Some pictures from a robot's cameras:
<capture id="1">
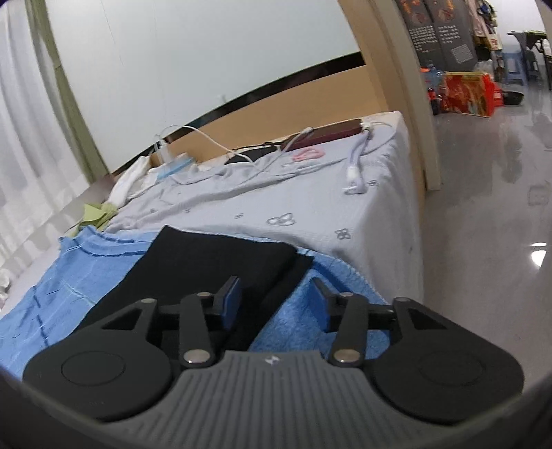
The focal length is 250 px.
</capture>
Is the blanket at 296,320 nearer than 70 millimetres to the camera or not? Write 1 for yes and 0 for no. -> 0
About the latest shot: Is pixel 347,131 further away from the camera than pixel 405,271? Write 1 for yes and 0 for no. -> 1
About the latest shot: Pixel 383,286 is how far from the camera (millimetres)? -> I'd estimate 215 millimetres.
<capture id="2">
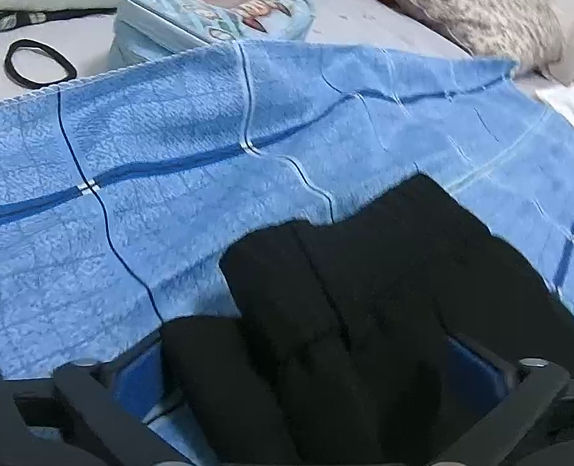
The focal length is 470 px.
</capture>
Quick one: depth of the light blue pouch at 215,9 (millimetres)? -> I'd estimate 295 millimetres.
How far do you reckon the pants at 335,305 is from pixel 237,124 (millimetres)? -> My estimate is 146 millimetres.
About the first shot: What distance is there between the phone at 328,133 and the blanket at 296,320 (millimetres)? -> approx 382 millimetres
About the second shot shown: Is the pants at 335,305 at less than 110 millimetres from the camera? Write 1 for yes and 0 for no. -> 0
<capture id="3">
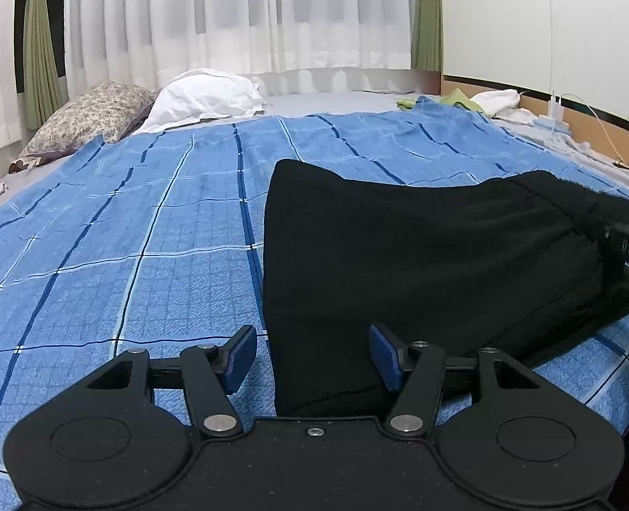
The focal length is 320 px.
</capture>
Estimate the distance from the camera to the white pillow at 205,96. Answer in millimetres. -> It's roughly 955 millimetres from the lens.
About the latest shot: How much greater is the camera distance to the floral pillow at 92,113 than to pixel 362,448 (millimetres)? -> The floral pillow at 92,113 sits 800 millimetres further back.
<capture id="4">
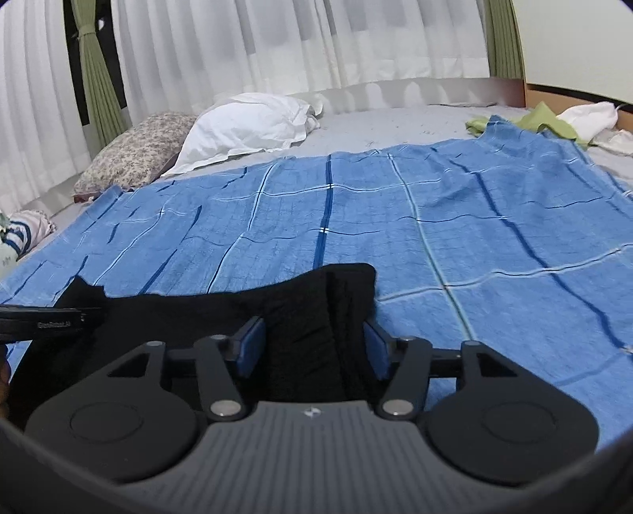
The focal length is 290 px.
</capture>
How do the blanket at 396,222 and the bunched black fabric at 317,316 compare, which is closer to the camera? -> The bunched black fabric is in front.
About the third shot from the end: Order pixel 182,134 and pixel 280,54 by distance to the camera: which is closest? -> Pixel 182,134 sits closer.
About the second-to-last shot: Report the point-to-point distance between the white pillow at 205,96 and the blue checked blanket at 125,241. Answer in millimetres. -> ~874 millimetres
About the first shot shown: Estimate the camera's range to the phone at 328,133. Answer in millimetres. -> Depth: 447 millimetres.
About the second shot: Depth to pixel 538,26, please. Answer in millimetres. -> Somewhere near 981 millimetres.
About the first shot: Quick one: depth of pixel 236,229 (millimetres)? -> The depth is 261 millimetres.
